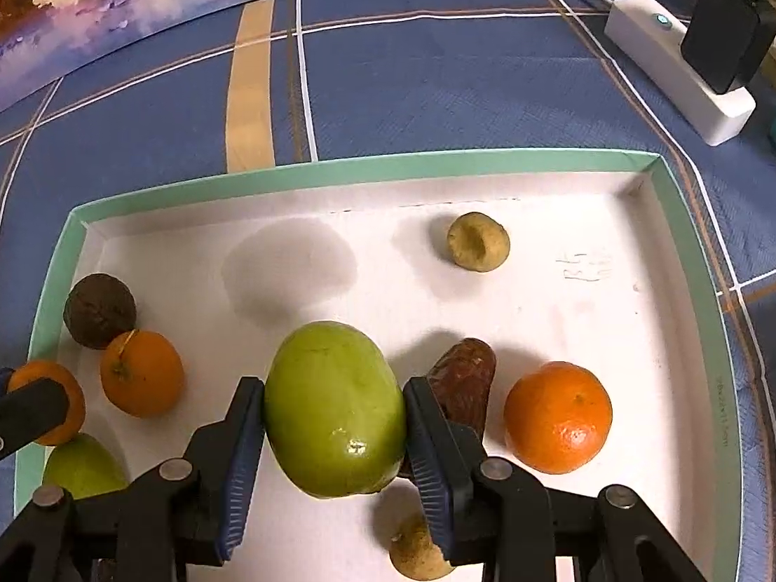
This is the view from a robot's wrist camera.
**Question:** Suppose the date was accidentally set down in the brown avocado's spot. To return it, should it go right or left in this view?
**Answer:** Right

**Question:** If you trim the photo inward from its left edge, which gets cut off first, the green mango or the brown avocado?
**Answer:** The brown avocado

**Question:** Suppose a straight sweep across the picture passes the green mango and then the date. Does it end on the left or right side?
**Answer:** Right

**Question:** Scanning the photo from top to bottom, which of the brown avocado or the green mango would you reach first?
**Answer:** The brown avocado

